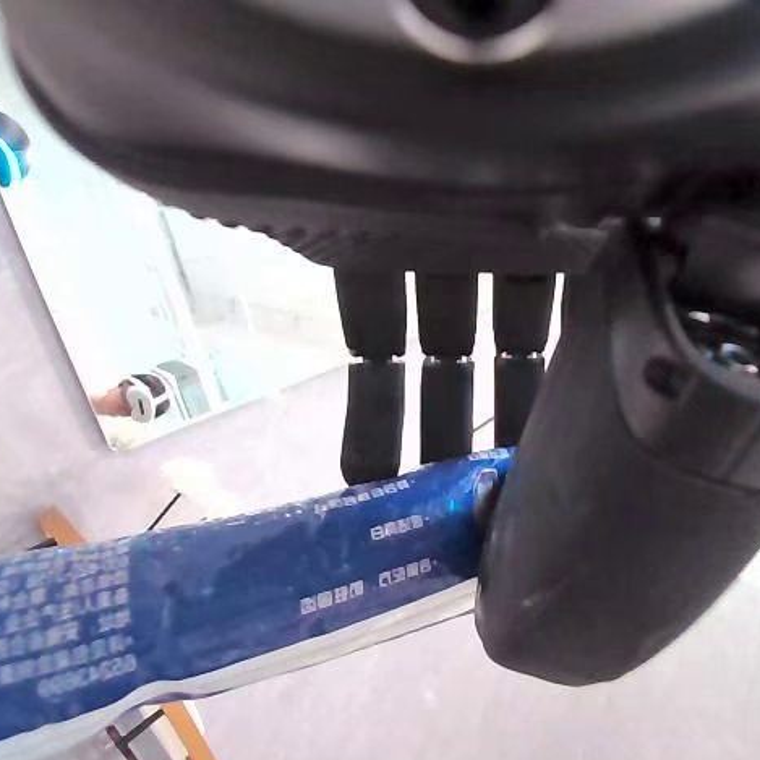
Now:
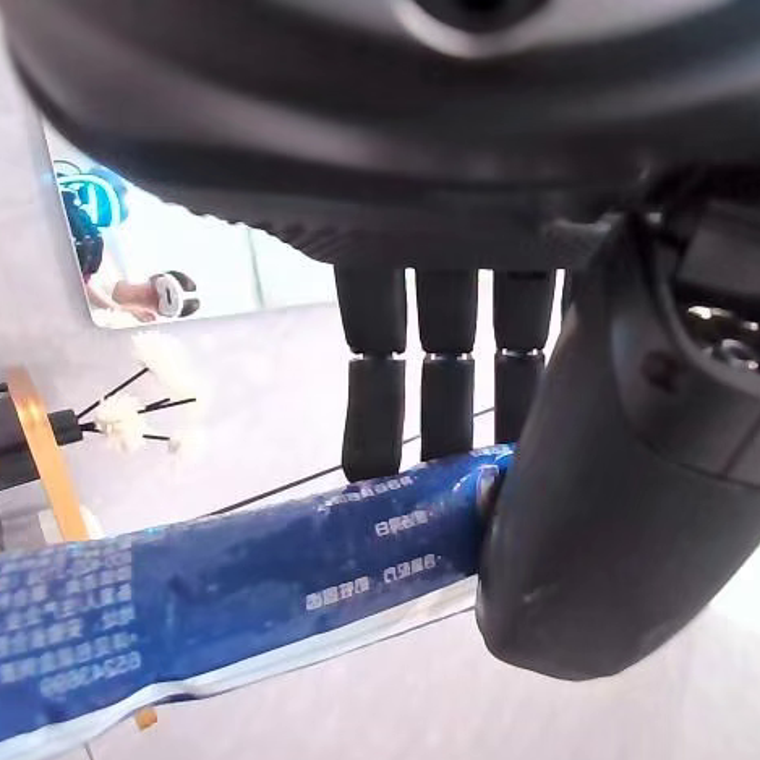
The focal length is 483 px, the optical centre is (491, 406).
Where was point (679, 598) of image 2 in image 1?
moved
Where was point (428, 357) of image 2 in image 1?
on the gripper
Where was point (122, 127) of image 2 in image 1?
on the gripper
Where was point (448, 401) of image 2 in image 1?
on the gripper
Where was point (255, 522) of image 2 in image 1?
on the gripper
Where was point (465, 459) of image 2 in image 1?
on the gripper
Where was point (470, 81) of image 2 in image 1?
on the gripper
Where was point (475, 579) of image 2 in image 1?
on the gripper
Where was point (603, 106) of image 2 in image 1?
on the gripper
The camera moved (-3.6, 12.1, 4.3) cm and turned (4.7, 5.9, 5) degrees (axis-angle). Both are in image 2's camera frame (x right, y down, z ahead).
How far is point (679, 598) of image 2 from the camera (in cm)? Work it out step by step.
In image 1: it moved, so can't triangulate
Estimated depth ≈ 9.1 cm
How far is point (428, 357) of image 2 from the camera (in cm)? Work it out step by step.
In image 1: it moves with the camera, so can't triangulate
Estimated depth ≈ 6.1 cm
